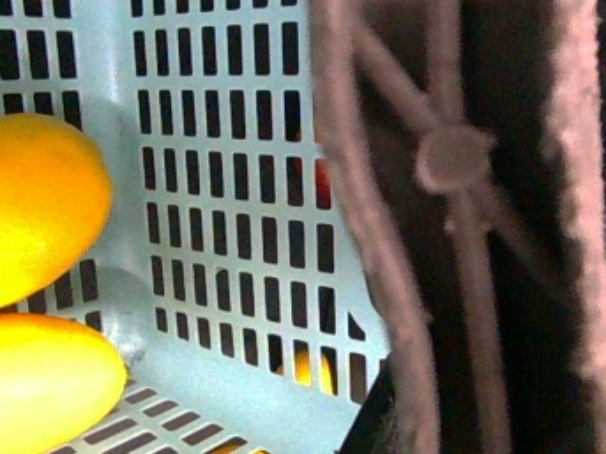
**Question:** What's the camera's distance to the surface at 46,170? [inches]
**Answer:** The depth is 10.8 in.

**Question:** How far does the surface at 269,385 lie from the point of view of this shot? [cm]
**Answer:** It's roughly 31.2 cm from the lens.

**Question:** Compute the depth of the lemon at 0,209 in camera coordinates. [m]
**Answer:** The lemon at 0,209 sits about 0.263 m away.

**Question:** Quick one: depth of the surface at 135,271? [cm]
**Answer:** Estimated at 36.0 cm.

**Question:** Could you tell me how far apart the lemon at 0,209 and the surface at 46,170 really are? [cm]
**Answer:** Approximately 2.2 cm.

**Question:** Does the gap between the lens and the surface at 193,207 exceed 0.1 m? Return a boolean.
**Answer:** True

